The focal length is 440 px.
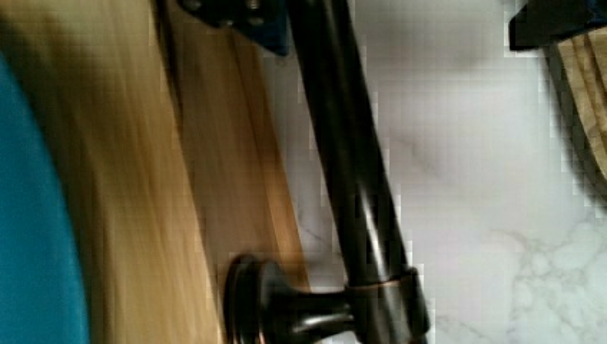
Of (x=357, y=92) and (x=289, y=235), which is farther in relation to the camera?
(x=289, y=235)

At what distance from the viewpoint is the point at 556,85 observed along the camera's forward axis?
0.709ft

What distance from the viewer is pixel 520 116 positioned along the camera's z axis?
222 millimetres

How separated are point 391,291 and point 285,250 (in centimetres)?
8.2

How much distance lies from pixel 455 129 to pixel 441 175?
0.025 metres

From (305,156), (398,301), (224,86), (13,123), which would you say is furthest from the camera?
(305,156)

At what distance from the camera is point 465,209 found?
0.742 feet

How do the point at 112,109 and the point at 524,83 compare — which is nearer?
the point at 112,109

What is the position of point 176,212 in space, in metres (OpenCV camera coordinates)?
(-0.034, 0.012, 0.112)

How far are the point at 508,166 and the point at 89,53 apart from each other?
7.59 inches

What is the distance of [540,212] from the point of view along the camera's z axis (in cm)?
22.0

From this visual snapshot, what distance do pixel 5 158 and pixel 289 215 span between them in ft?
0.475

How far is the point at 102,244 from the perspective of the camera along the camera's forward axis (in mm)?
113

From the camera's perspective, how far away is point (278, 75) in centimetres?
23.9

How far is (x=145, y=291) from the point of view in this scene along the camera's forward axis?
0.369 ft

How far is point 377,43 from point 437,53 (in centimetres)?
3.1

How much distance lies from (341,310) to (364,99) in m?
0.071

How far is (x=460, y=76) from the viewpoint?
227 millimetres

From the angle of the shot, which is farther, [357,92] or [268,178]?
[268,178]

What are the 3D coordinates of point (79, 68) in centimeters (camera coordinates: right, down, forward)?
(-6.0, -2.6, 11.5)

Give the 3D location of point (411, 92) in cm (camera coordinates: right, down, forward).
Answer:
(5.3, -3.9, 23.1)

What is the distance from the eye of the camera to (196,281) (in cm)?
11.1

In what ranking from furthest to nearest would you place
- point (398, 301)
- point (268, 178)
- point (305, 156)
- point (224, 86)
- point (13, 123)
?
point (305, 156)
point (268, 178)
point (224, 86)
point (398, 301)
point (13, 123)
